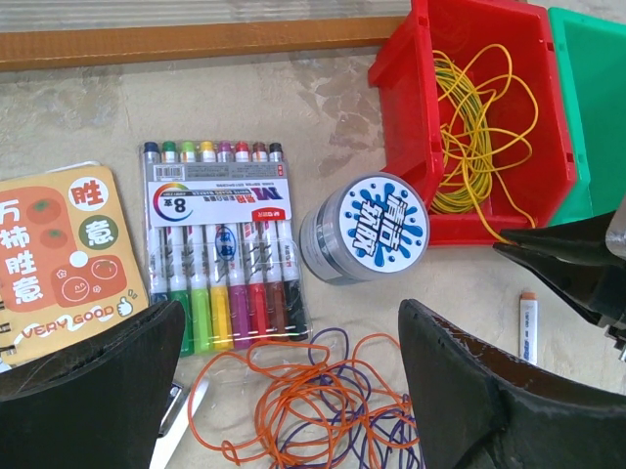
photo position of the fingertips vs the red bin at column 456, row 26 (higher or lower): lower
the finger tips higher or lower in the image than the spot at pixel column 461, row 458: higher
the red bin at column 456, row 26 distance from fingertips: 28.1 centimeters
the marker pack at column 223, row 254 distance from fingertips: 13.6 centimeters
